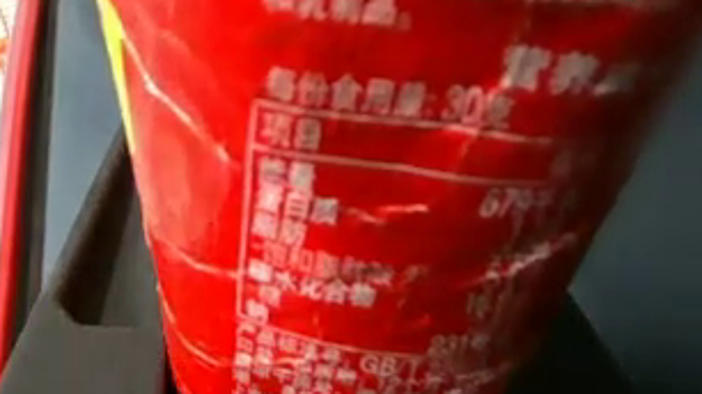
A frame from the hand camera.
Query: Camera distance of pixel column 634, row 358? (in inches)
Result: Close to 8.4in.
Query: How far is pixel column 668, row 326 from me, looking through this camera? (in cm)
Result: Approximately 22.0cm.
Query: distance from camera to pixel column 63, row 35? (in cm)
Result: Roughly 26.8cm from the viewpoint.
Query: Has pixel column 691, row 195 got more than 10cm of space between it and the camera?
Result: Yes.
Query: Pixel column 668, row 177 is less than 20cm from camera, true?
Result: No.
